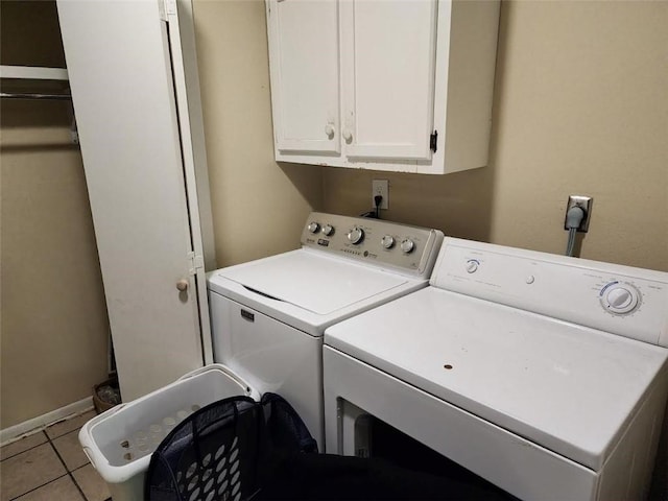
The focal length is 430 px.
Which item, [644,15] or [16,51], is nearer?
[644,15]

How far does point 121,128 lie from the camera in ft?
4.75

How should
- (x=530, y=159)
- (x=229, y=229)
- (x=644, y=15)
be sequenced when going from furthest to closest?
(x=229, y=229), (x=530, y=159), (x=644, y=15)

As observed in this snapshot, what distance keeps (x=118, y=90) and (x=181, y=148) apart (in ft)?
0.89

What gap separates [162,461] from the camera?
1.12 m

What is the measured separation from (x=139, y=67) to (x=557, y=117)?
4.43 feet

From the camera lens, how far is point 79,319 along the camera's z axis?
2064 mm

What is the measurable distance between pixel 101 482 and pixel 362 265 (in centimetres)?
137

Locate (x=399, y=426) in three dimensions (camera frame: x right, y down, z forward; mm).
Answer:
(152, 409, 1006)

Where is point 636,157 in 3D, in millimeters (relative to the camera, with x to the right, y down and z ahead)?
(885, -273, 1266)

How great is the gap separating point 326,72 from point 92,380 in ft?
6.08

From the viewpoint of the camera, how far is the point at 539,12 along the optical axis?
1.37 meters

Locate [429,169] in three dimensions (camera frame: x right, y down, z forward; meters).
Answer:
(0.30, -0.26, 1.37)

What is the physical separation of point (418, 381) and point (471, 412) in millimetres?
127

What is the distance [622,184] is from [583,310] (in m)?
0.43

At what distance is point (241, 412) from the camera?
4.12ft

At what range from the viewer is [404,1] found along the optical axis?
1.29 m

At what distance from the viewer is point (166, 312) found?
63.0 inches

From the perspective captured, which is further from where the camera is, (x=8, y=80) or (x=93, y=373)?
(x=93, y=373)

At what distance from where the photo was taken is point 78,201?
1.95 m

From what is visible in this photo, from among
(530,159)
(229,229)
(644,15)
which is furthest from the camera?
(229,229)

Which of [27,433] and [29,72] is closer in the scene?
[29,72]

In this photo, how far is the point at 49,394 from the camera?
2.05 meters
